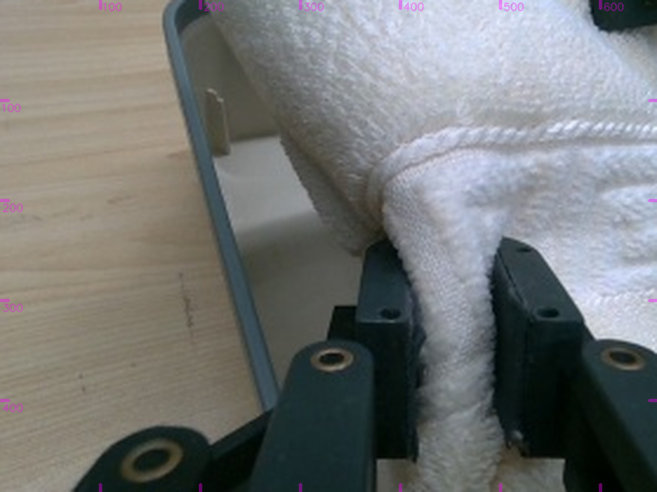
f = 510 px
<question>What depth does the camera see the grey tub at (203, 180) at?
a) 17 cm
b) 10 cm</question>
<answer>a) 17 cm</answer>
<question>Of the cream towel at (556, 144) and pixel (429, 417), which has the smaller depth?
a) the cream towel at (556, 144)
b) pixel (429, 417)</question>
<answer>b) pixel (429, 417)</answer>
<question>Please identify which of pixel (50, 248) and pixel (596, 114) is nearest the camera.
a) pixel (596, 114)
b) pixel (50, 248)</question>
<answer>a) pixel (596, 114)</answer>
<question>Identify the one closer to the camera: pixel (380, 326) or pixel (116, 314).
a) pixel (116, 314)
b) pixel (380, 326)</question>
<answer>b) pixel (380, 326)</answer>
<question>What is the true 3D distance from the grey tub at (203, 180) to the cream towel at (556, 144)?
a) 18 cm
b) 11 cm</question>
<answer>b) 11 cm</answer>
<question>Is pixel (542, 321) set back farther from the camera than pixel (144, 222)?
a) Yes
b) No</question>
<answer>b) No</answer>
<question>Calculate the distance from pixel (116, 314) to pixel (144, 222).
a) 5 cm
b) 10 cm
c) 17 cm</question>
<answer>a) 5 cm</answer>
